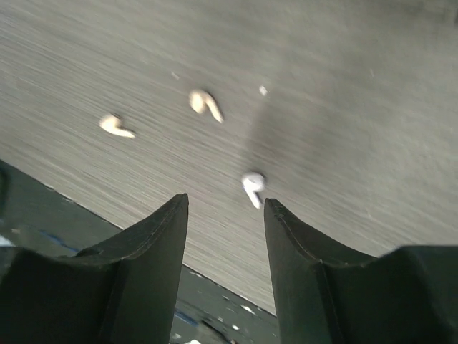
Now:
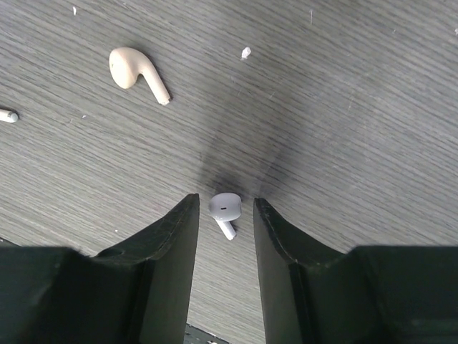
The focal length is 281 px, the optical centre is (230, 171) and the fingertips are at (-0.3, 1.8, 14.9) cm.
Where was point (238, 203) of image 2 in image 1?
[262, 180]
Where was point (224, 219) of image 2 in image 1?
[252, 191]
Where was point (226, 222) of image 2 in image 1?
[254, 193]
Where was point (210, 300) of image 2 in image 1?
[243, 264]
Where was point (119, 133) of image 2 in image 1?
[192, 141]
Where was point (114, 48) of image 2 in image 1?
[192, 92]
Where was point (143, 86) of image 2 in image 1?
[208, 113]
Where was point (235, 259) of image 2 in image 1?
[260, 225]
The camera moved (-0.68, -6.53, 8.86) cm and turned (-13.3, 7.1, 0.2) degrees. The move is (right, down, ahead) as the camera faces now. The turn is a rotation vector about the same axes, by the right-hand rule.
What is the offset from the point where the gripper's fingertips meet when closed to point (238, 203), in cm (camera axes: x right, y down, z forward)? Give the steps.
Match in image 1: (262, 180)
Lens distortion: small
Without the rotation = (262, 180) rotated by (13.3, -7.1, -0.2) degrees = (227, 114)
Disparity in y = 114 - 203 = -89 px
Pixels from centre = 114 - 171 = -57 px
Depth = (focal length × move down - pixels from centre × move ahead) / disparity = (281 × (-6.53) - (-57) × 8.86) / (-89) = (-1834.93 - (-505.02)) / (-89) = -1329.91 / (-89) = 14.9 cm
Right of the camera = (x - centre x) × depth / focal length = (238 - 230) × 14.9 / 281 = 0.4 cm
Down from the camera = (y - centre y) × depth / focal length = (203 - 171) × 14.9 / 281 = 1.7 cm
Offset = (right, down, depth) - fingertips = (0.4, 1.7, 14.9) - (-0.3, 1.8, 14.9) = (0.7, -0.1, 0.0) cm
Would the fingertips close on that exact spot? yes
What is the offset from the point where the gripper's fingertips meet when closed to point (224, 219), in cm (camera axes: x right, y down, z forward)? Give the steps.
Match in image 1: (252, 191)
Lens distortion: small
Without the rotation = (252, 191) rotated by (13.3, -7.1, -0.2) degrees = (217, 125)
Disparity in y = 125 - 219 = -94 px
Pixels from centre = 125 - 171 = -46 px
Depth = (focal length × move down - pixels from centre × move ahead) / disparity = (281 × (-6.53) - (-46) × 8.86) / (-94) = (-1834.93 - (-407.56)) / (-94) = -1427.37 / (-94) = 15.2 cm
Right of the camera = (x - centre x) × depth / focal length = (224 - 230) × 15.2 / 281 = -0.3 cm
Down from the camera = (y - centre y) × depth / focal length = (219 - 171) × 15.2 / 281 = 2.6 cm
Offset = (right, down, depth) - fingertips = (-0.3, 2.6, 15.2) - (-0.3, 1.8, 14.9) = (0.0, 0.8, 0.3) cm
Would the fingertips close on that exact spot? yes
